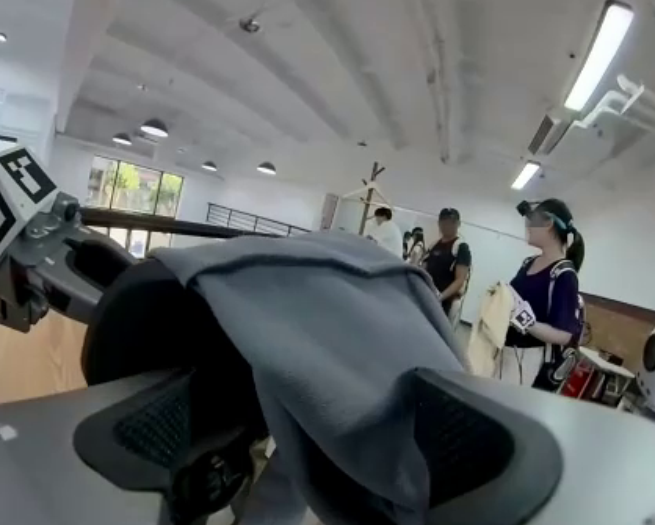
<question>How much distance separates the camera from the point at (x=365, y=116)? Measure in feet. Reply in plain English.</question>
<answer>I'd estimate 15.8 feet.</answer>
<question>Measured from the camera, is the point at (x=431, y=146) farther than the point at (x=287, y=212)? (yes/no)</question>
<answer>No</answer>
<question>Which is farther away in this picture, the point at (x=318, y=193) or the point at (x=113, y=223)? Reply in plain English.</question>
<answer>The more distant is the point at (x=318, y=193).</answer>
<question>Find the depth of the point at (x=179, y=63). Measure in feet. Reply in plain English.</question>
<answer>10.5 feet.</answer>
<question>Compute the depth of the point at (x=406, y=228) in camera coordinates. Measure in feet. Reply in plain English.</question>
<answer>Roughly 18.9 feet.</answer>
